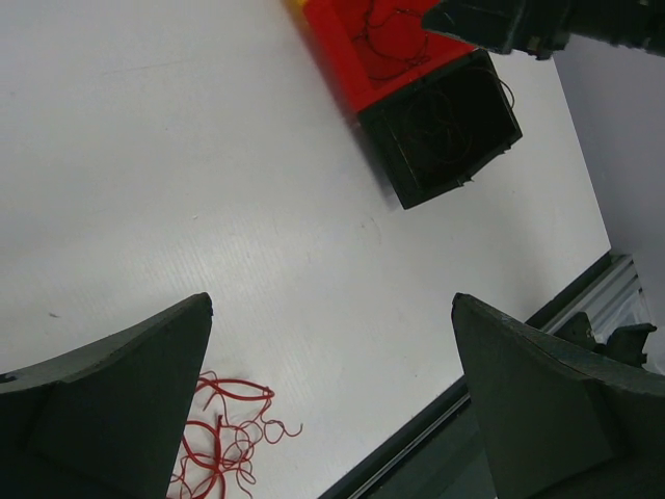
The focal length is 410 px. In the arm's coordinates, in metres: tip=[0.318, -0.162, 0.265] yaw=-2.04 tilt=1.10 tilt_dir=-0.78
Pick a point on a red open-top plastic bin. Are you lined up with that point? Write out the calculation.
Red open-top plastic bin: at (375, 61)
Spot straight below the gripper: (186, 306)
Error right in the picture ≈ 0.201 m
Error up in the picture ≈ 0.294 m
Picture right, in the arm's axes = (cos(yaw), sin(yaw)) = (cos(-2.04), sin(-2.04)) = (-0.452, -0.892)
Picture up, in the arm's axes = (-sin(yaw), cos(yaw)) = (0.892, -0.452)
Move = error right · picture right + error up · picture up = 0.201 · (-0.452, -0.892) + 0.294 · (0.892, -0.452) = (0.171, -0.312) m
Target = tip + move = (0.318, -0.162) + (0.171, -0.312) = (0.489, -0.474) m
Length of the move = √(0.171² + (-0.312)²) = 0.356 m
Lined up (within 0.02 m)? 0.356 ≥ 0.02, so no
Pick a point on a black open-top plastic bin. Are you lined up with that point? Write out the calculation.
Black open-top plastic bin: at (440, 129)
Spot straight below the gripper: (186, 306)
Error right in the picture ≈ 0.301 m
Error up in the picture ≈ 0.230 m
Picture right, in the arm's axes = (cos(yaw), sin(yaw)) = (cos(-2.04), sin(-2.04)) = (-0.452, -0.892)
Picture up, in the arm's axes = (-sin(yaw), cos(yaw)) = (0.892, -0.452)
Move = error right · picture right + error up · picture up = 0.301 · (-0.452, -0.892) + 0.230 · (0.892, -0.452) = (0.069, -0.372) m
Target = tip + move = (0.318, -0.162) + (0.069, -0.372) = (0.387, -0.534) m
Length of the move = √(0.069² + (-0.372)²) = 0.378 m
Lined up (within 0.02 m)? 0.378 ≥ 0.02, so no
